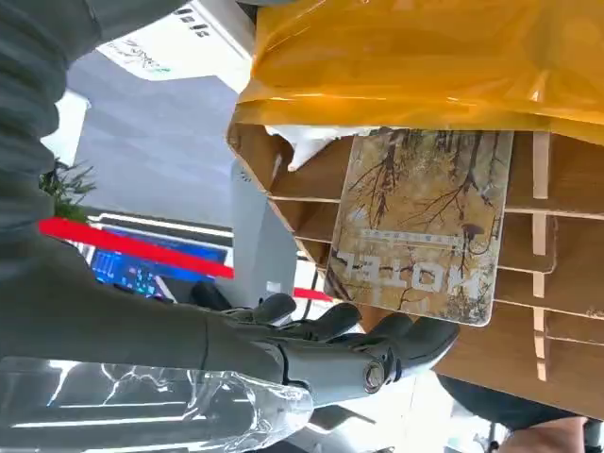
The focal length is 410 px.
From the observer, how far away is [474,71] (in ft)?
0.312

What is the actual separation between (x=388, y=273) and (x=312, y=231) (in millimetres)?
57

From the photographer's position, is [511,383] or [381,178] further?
[511,383]

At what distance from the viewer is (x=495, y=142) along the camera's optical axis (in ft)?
0.374

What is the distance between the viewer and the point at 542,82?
0.280ft

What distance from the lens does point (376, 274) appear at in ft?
0.407

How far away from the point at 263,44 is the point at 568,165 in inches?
4.22

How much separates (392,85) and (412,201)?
35 mm

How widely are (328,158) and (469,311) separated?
0.075 metres

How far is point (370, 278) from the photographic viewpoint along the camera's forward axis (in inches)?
4.90

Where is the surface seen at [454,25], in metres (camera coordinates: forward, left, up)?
(0.103, -0.039, 0.052)

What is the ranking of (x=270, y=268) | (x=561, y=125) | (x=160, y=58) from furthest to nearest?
1. (x=270, y=268)
2. (x=160, y=58)
3. (x=561, y=125)

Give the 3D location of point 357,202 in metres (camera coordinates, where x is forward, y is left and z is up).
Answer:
(0.135, -0.018, 0.008)

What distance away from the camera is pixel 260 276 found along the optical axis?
1.267m

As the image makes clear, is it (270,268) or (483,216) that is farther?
(270,268)

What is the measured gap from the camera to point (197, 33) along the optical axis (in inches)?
6.21

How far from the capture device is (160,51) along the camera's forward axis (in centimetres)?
17.7

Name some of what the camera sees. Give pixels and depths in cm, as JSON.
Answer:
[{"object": "card", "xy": [421, 222], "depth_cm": 12.1}]
